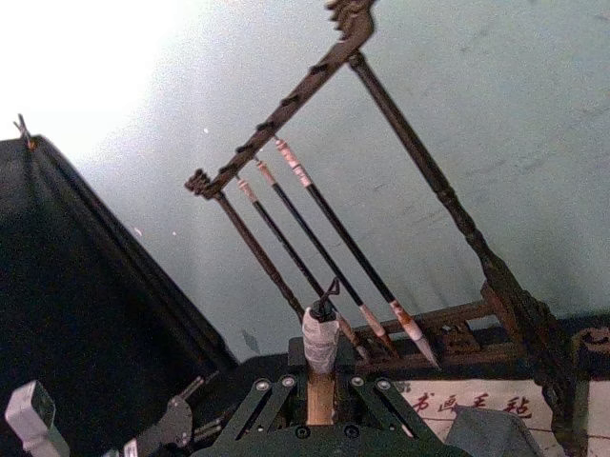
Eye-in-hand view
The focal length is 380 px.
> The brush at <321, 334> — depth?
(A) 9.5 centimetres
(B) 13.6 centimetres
B
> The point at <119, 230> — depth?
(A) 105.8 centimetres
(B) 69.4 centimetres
A
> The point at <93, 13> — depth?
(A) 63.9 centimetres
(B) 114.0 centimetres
A
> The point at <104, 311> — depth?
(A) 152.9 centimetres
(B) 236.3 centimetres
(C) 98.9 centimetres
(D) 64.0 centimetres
C
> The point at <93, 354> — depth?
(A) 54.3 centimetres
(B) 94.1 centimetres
B
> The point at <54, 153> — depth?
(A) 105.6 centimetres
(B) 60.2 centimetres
A
